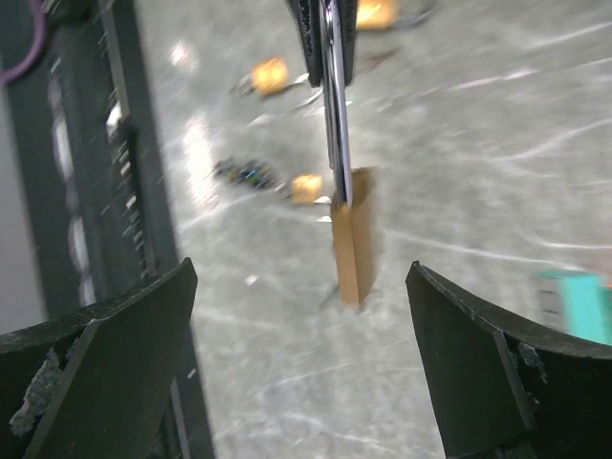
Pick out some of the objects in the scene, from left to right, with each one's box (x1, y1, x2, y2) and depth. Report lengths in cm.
1. yellow plastic part: [251, 56, 289, 96], 41.1 cm
2. teal box: [538, 271, 612, 345], 37.2 cm

